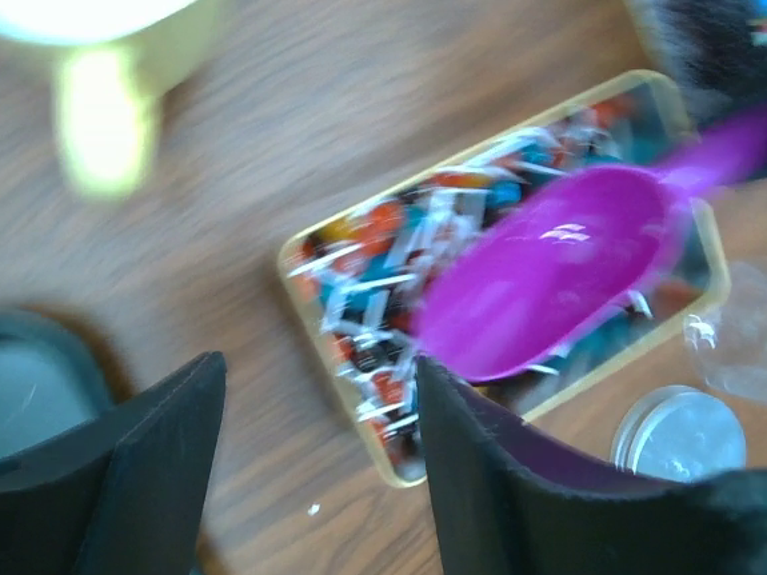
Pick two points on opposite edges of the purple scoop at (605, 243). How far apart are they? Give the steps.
Actual size: about 6.0 cm
Edges: (558, 180), (639, 289)
Apparent size = sqrt((639 - 558)^2 + (289 - 180)^2) = 136 px
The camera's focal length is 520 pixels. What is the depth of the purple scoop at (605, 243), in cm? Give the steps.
Distance from the camera = focal length * actual size / apparent size = 520 * 6.0 / 136 = 22.9 cm
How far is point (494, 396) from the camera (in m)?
0.270
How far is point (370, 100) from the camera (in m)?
0.247
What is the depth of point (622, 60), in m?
0.282
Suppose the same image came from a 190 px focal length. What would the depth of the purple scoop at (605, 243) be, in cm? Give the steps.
Distance from the camera = focal length * actual size / apparent size = 190 * 6.0 / 136 = 8.4 cm
